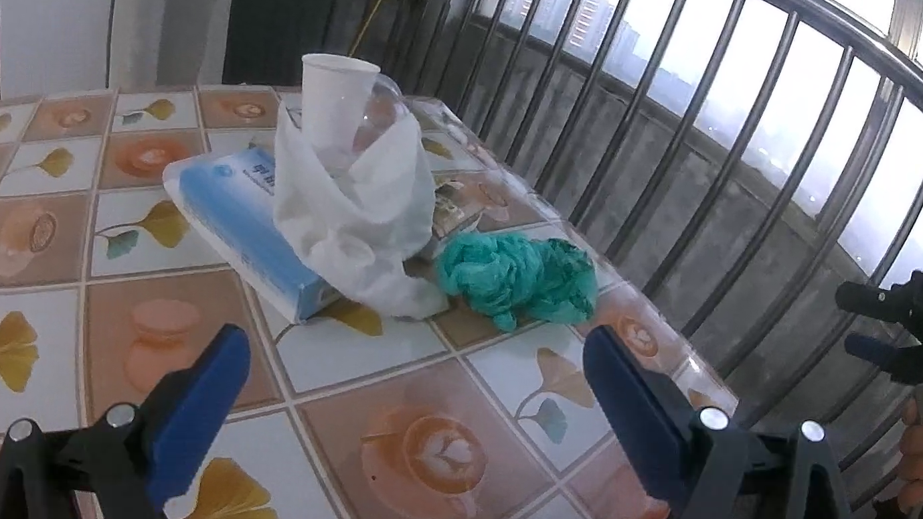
> How wide do my fingers need to spread to hold the paper cup? In mm, please.
62 millimetres
> I'd like the distance from the camera to the table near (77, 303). In mm, please.
183 millimetres
> Work out how far the crumpled teal bag near (512, 280) is from the blue tissue pack near (237, 223). In mm, please.
175 millimetres
> So which is further, the paper cup or the white plastic bag near (359, 223)?
The paper cup
